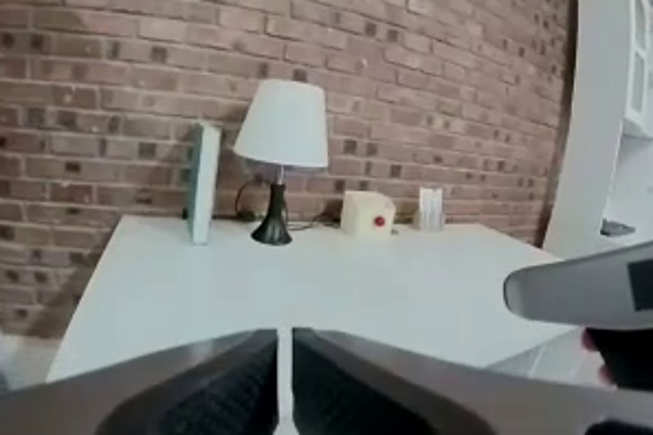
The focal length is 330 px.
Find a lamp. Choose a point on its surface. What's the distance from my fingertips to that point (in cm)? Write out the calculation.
Where the fingertips would meet: at (306, 322), depth ~ 11.0 cm
Lamp: at (286, 124), depth ~ 63.1 cm
Forward = object depth - fingertip depth = 63.1 - 11.0 = 52.1 cm
Right of the fingertips ~ -0.2 cm
Down from the fingertips ~ -14.2 cm
Straight-line distance = sqrt(forward**2 + right**2 + down**2) = sqrt(52.1**2 + (-0.2)**2 + (-14.2)**2) = 54.0 cm
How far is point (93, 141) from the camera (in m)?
0.691
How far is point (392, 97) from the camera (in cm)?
92.4
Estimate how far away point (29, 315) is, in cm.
69.7
